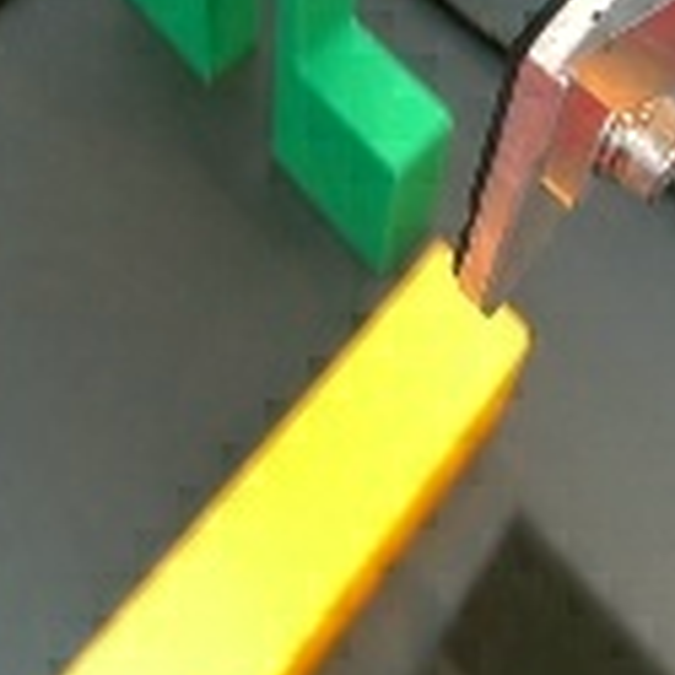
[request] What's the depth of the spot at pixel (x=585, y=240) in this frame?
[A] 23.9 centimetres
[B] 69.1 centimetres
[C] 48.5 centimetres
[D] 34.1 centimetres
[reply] [D]
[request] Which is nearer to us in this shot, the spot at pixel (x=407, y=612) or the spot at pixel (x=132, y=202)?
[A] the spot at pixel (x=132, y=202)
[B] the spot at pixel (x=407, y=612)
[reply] [B]
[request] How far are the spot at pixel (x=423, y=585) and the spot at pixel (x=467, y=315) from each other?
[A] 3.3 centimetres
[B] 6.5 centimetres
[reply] [B]
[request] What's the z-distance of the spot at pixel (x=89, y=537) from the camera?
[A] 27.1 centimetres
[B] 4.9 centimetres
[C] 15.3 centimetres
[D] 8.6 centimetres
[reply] [A]
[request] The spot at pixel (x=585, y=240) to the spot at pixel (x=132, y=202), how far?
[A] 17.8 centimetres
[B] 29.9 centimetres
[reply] [A]
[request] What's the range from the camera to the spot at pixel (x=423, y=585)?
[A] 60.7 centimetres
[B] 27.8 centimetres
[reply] [B]
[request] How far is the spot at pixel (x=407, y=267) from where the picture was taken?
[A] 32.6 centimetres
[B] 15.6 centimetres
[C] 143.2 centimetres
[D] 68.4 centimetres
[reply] [A]
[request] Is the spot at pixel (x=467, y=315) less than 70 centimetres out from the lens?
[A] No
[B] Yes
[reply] [B]
